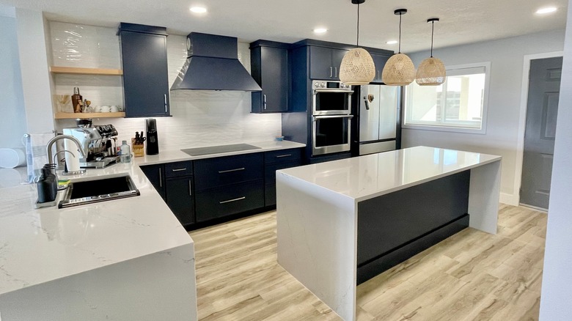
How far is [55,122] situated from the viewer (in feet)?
10.2

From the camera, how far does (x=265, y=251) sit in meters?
3.09

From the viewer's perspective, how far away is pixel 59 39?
320cm

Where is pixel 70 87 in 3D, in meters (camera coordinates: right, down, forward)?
(-2.25, -0.76, 3.30)

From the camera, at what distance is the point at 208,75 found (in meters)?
3.69

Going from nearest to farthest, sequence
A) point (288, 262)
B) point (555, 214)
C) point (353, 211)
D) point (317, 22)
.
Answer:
point (555, 214), point (353, 211), point (288, 262), point (317, 22)

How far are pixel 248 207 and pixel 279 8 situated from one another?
89.9 inches

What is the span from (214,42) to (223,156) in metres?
1.35

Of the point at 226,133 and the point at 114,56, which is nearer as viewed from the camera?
the point at 114,56

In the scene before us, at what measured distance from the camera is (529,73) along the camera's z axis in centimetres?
399

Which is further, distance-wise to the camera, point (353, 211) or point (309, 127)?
point (309, 127)

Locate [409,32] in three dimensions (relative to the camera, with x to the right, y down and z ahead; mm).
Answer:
(1478, -1530, 3793)

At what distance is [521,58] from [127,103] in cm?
478

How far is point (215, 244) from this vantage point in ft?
10.7

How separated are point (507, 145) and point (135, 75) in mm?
4732

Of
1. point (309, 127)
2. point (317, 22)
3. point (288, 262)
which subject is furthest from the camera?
point (309, 127)

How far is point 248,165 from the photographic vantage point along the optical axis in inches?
153

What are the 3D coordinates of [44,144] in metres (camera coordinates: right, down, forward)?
(-1.71, -0.11, 2.24)

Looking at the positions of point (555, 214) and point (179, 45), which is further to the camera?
point (179, 45)

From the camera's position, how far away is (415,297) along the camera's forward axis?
2.33 metres

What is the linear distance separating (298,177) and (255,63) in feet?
7.91

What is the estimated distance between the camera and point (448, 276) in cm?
260

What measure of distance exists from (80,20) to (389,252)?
12.0 feet
